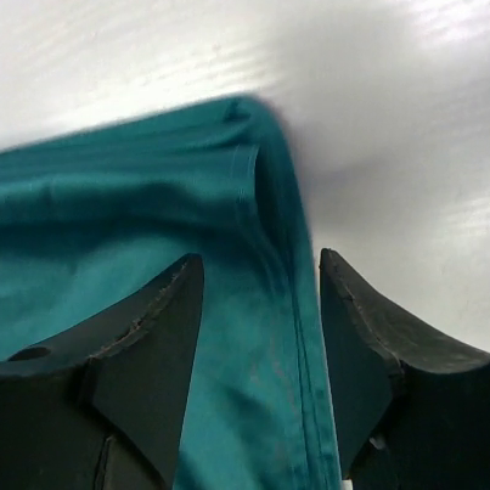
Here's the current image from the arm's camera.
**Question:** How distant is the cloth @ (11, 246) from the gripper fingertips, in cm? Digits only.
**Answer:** 12.8

